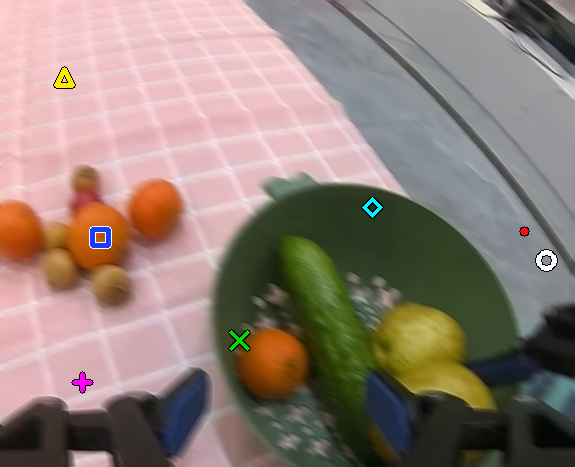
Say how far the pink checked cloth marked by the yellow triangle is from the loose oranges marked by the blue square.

271mm

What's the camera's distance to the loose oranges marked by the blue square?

258mm

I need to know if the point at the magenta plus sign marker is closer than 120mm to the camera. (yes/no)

No

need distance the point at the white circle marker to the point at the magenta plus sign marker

1178mm

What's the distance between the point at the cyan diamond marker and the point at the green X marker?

129mm

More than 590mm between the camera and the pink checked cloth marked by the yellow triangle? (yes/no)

No

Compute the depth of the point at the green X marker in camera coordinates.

253mm

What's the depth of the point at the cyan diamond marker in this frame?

286mm

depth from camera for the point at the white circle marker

1016mm

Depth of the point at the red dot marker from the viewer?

1059mm

